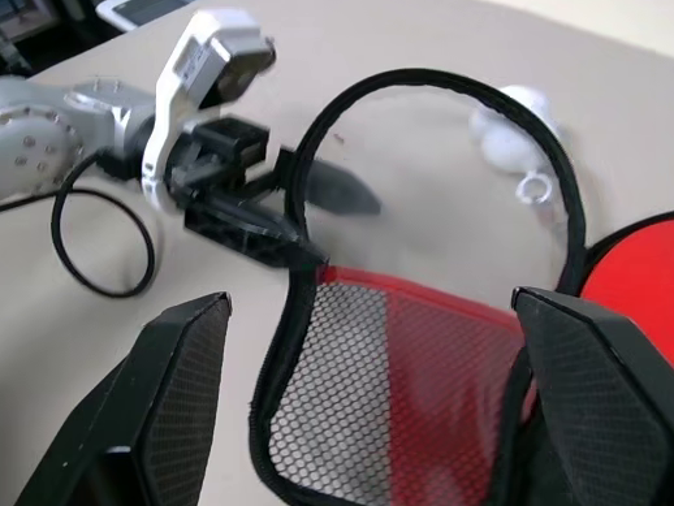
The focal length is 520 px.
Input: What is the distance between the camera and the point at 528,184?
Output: 34.2 cm.
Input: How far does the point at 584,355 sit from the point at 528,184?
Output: 28.4 cm.
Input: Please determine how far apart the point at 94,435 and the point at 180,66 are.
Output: 23.6 cm.
